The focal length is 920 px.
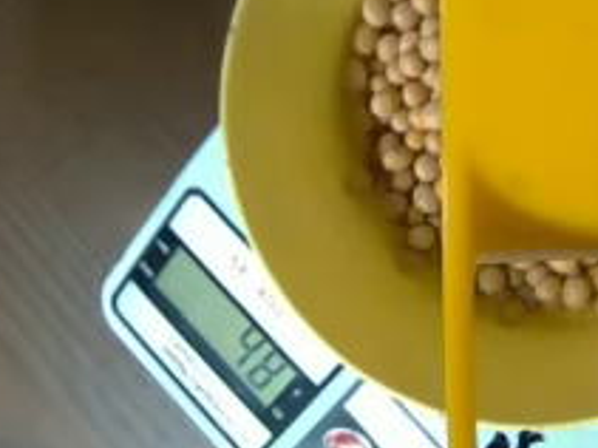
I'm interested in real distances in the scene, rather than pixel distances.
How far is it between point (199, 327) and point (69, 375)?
0.068 m

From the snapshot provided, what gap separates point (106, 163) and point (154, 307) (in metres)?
0.053

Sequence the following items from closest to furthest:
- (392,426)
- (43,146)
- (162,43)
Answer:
(392,426) → (162,43) → (43,146)

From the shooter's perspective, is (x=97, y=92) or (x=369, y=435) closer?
(x=369, y=435)

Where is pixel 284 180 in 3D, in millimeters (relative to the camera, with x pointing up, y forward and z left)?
(10, 201, 2)

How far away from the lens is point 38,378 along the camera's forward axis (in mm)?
335

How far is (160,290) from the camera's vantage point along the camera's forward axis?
28.9cm

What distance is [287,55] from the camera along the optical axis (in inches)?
7.83

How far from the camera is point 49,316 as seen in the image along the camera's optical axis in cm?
32.9

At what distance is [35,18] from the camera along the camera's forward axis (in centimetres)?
31.5

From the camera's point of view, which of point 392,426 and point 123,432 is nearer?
point 392,426

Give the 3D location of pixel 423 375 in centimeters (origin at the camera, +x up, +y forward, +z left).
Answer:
(-3.1, 18.6, -2.6)

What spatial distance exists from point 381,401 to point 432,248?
60 millimetres

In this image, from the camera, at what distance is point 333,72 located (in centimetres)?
20.9

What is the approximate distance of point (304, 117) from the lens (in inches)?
8.07

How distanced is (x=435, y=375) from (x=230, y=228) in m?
0.098

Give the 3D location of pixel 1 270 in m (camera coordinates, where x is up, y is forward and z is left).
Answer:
(-0.016, 0.336, 0.100)

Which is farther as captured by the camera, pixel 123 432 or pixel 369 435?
pixel 123 432

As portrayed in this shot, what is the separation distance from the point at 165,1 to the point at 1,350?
0.451 ft

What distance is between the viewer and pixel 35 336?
1.093ft

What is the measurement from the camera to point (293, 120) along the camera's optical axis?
203mm

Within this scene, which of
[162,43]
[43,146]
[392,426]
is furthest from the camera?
[43,146]

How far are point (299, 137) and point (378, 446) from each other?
10.0 cm
